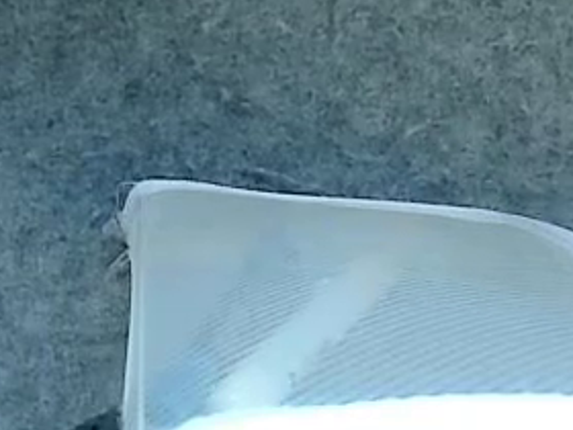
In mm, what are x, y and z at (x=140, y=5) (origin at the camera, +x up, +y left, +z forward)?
(69, 49, 311)

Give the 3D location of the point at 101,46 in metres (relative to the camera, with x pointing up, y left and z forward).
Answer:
(0.056, 0.061, 0.307)

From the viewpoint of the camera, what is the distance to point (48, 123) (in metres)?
0.299

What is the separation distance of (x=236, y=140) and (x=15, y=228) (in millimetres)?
78

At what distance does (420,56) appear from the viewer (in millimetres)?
324

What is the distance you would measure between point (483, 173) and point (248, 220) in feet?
0.264

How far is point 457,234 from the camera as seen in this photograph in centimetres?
31.0

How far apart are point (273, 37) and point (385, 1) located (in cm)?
4.0

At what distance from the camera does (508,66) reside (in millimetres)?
328

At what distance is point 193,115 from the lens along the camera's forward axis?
0.307 metres

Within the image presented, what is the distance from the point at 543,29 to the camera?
33.3 cm

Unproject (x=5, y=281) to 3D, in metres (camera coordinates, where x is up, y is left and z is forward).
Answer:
(-0.021, 0.090, 0.288)

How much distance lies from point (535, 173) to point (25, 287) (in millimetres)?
171

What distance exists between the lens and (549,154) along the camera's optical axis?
1.067 ft

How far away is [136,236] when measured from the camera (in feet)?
0.966

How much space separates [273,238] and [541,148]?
9.7 centimetres

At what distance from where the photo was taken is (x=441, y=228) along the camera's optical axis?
31.0 centimetres
